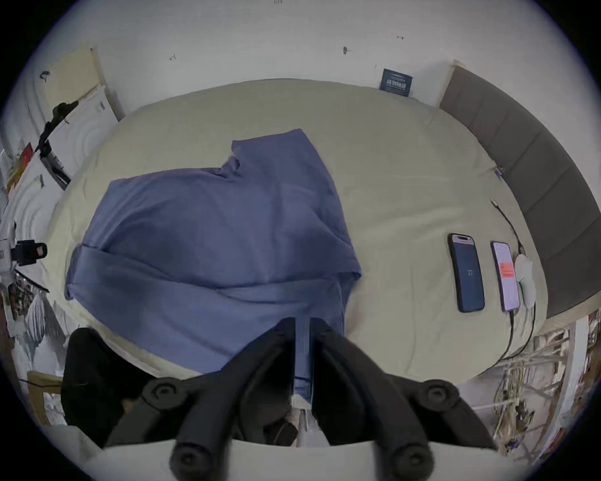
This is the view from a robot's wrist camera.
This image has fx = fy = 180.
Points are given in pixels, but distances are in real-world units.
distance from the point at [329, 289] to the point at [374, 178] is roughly 9.2 inches
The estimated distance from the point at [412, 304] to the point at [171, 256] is 15.1 inches.
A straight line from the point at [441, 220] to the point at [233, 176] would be 16.1 inches long.
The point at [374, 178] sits 13.1 inches from the camera.
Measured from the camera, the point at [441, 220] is 11.5 inches away.
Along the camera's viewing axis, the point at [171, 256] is 10.1 inches out.
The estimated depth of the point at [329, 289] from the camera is 9.2 inches.
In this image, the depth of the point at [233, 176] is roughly 12.4 inches.
